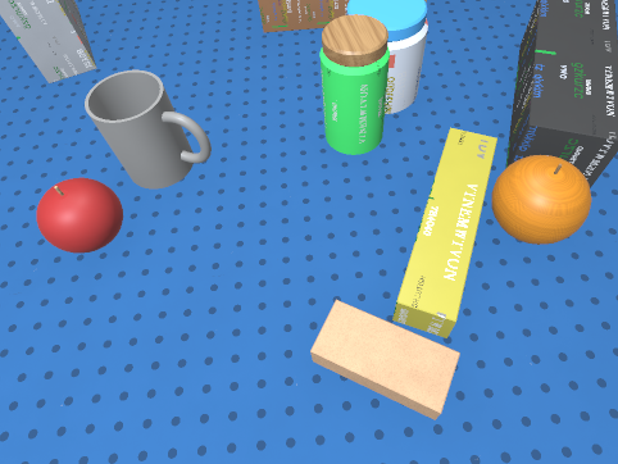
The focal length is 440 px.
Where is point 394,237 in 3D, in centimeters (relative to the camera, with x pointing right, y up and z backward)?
(7.8, -0.6, -39.7)

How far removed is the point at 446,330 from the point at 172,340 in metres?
0.219

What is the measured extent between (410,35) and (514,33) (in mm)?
227

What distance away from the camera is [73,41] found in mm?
526

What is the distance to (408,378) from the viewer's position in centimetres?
30.4

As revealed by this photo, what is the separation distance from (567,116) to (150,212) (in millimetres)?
391

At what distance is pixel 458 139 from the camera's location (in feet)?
1.321

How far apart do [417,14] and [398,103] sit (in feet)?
0.298

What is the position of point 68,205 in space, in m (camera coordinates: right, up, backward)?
(-0.197, 0.022, -0.369)

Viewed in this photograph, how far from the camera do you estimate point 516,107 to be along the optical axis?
44.9 centimetres

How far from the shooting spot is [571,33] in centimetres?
42.0

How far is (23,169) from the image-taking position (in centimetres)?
47.8

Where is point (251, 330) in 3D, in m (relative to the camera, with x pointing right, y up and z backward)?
(-0.046, -0.080, -0.362)

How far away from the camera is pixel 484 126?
460 millimetres

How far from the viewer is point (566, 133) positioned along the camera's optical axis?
0.357 metres

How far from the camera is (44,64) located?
0.533m

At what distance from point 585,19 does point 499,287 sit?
30.0cm
